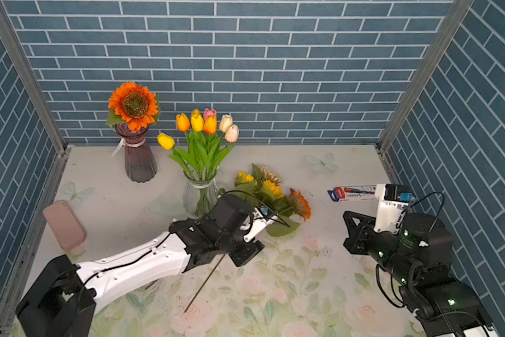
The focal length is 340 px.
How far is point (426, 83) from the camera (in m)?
1.040
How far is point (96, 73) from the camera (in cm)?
104.4
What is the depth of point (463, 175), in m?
0.888
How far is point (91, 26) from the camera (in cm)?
92.6
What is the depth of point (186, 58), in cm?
100.7
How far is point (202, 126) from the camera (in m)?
0.865
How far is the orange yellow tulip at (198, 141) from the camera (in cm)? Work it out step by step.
Real size ~ 18.2 cm
Endpoints: (196, 108), (201, 174)
Size in pixels = sqrt((201 - 196)**2 + (174 - 108)**2) = 66 px
Depth = focal length * real size / size in pixels = 340 * 18.2 / 66 = 93.8 cm
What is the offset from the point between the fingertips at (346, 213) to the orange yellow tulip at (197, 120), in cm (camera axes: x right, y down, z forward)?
-32.3, -22.2, 13.6
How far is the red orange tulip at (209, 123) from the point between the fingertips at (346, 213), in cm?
38.0
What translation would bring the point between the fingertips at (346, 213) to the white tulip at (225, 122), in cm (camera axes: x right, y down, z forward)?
-25.2, -21.7, 13.9
